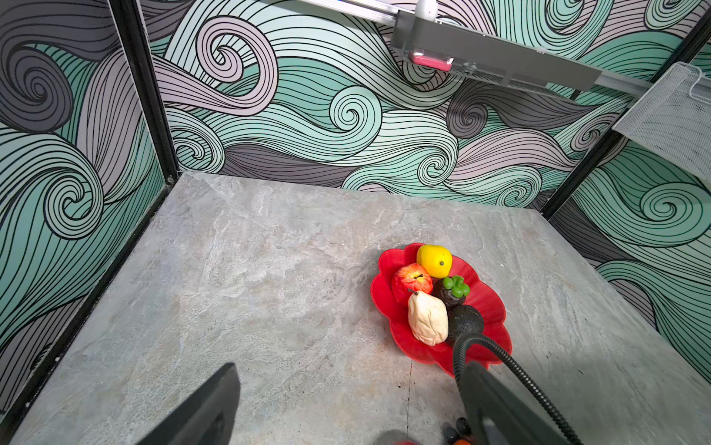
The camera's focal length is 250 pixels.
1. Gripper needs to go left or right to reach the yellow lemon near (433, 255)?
right
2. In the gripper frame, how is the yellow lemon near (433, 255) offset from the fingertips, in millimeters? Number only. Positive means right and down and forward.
162, 166, 337
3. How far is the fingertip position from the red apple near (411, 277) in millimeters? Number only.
373
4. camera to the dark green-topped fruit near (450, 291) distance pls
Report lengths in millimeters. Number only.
463
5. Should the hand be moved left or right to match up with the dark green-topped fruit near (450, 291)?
right
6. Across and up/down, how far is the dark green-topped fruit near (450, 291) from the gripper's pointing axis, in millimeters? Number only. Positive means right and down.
191, 217
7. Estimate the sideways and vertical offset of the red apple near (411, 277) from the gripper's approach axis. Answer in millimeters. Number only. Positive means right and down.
114, 186
